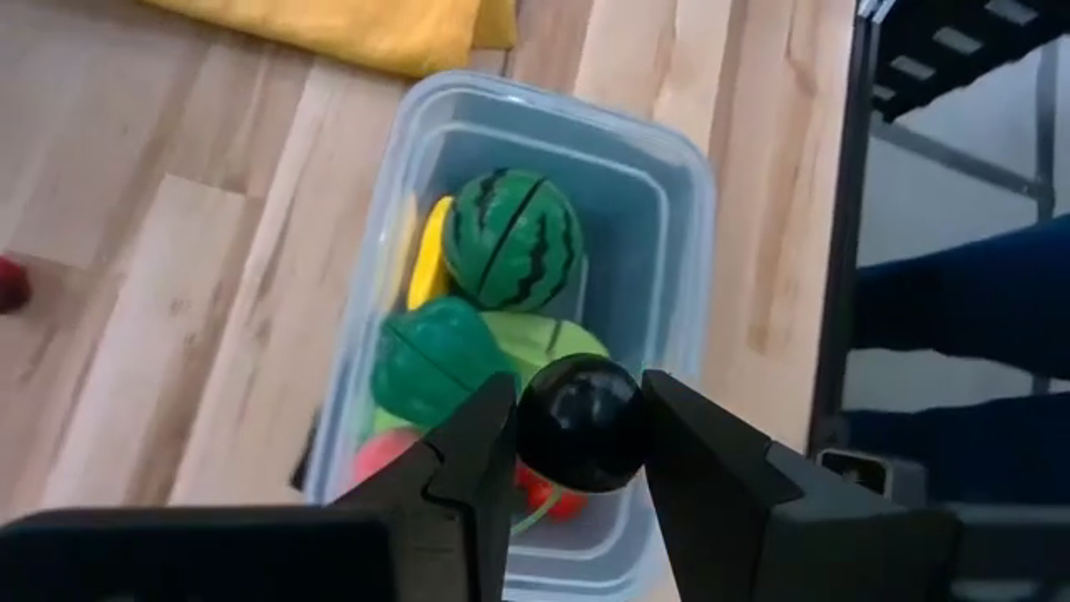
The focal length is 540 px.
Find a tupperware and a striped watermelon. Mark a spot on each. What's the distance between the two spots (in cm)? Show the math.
Tupperware: pixel (477, 124), depth: about 21.2 cm
Striped watermelon: pixel (510, 233), depth: about 21.3 cm
Offset across the image: about 4.4 cm
Depth offset = 21.3 - 21.2 = 0.1 cm
Distance = sqrt(offset across the image^2 + depth offset^2) = sqrt(4.4^2 + 0.1^2) = 4.4 cm
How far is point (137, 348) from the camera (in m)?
0.231
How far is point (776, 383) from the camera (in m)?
0.315
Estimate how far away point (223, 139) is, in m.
0.251
